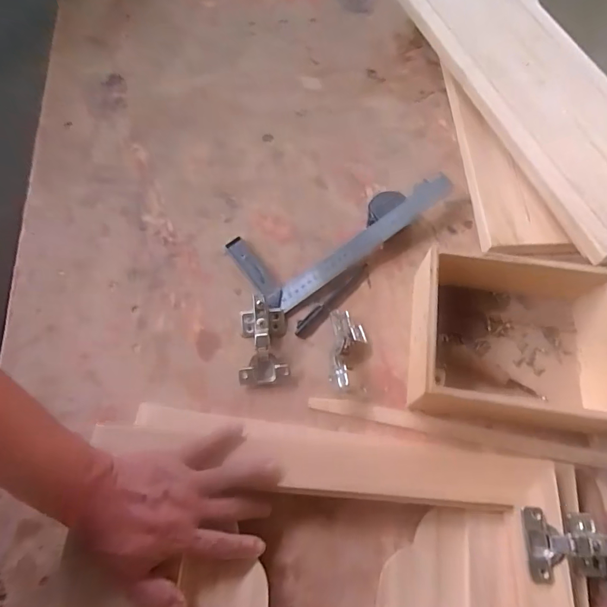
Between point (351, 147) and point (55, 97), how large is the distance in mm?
490

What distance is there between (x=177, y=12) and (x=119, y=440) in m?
0.76

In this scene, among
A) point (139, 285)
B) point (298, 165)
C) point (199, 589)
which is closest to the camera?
point (199, 589)

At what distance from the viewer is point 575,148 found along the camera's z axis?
21.71 inches

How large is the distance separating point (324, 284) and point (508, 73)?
0.40 m

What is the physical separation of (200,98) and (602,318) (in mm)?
651

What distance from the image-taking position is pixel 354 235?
577 mm

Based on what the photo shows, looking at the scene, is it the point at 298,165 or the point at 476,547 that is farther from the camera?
the point at 298,165

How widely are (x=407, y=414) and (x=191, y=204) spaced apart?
40.7 centimetres

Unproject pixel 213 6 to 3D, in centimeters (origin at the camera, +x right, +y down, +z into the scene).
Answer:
(-16.6, -54.6, 79.1)

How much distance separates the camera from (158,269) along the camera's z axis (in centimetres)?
56.9

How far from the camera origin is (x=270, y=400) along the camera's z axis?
0.50m

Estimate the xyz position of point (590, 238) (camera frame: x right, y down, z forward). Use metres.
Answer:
(0.326, -0.074, 0.488)

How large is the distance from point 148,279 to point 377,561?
425 mm

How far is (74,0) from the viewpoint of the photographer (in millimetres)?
756

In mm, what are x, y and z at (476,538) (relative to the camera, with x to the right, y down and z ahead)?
(172, 232, 426)

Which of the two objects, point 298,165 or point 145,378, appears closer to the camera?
point 145,378

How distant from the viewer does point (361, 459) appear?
1.475ft

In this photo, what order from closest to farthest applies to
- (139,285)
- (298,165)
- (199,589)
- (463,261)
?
(199,589)
(463,261)
(139,285)
(298,165)

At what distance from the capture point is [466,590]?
0.42 m

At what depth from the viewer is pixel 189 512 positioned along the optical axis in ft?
1.29

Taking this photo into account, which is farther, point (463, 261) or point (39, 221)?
point (39, 221)

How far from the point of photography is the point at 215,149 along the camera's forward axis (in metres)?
0.66
